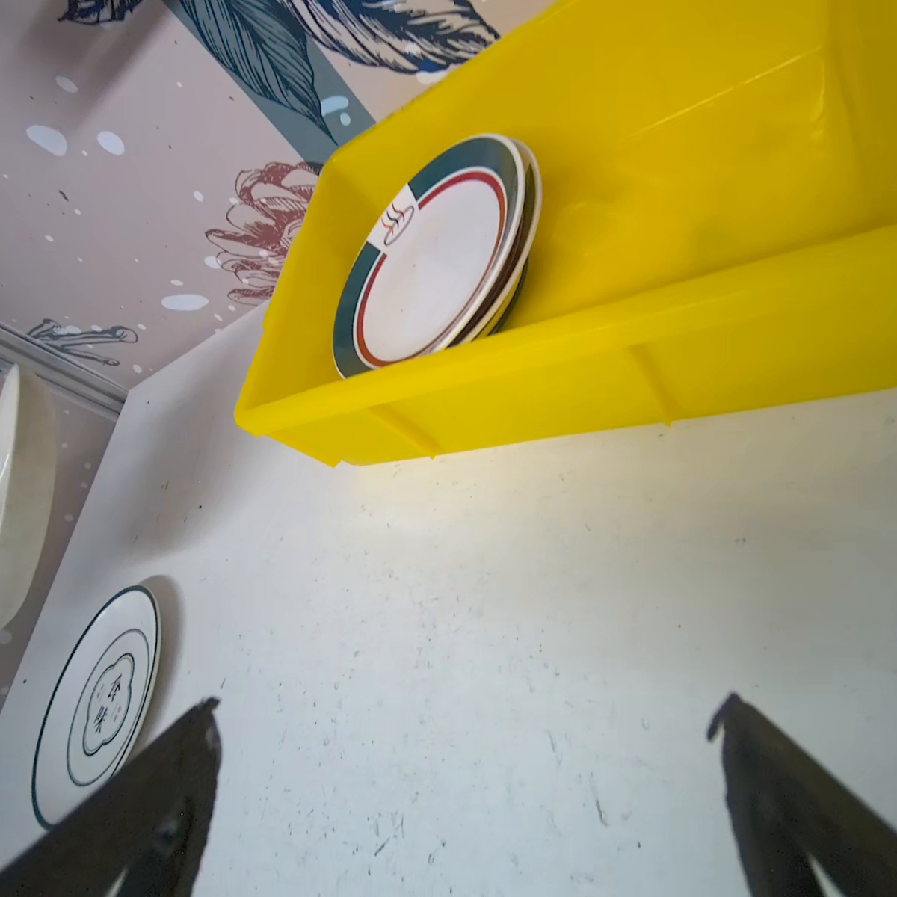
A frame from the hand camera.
<question>The yellow plastic bin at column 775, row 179 on the left side of the tool?</question>
<answer>no</answer>
<question>The white plate at column 18, row 475 on the left side of the tool?</question>
<answer>yes</answer>
<question>In the wrist camera, up or down from the end effector centerline, how far is the yellow plastic bin?</question>
<answer>up by 83 millimetres</answer>
<question>how far in front of the tool tip is the white plate at column 18, row 475, along the approach</question>
<answer>about 229 millimetres</answer>
<question>how far is the yellow plastic bin in front of gripper along the direction its pointing</question>
<answer>about 248 millimetres</answer>
